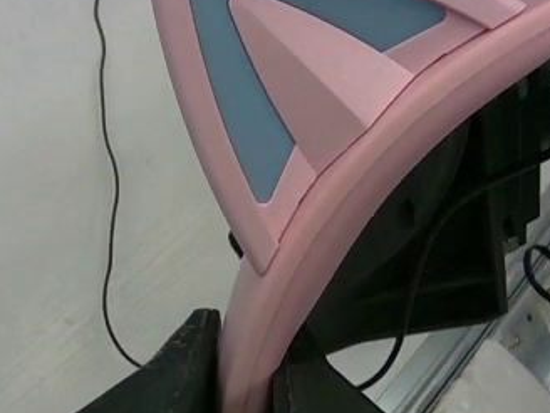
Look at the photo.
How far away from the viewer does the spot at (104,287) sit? 48.7 cm.
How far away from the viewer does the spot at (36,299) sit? 46.8 cm.
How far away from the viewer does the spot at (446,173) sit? 18.4 cm.
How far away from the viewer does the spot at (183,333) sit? 12.5 cm.
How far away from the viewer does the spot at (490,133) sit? 17.9 cm.
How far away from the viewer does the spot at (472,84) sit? 9.1 cm.
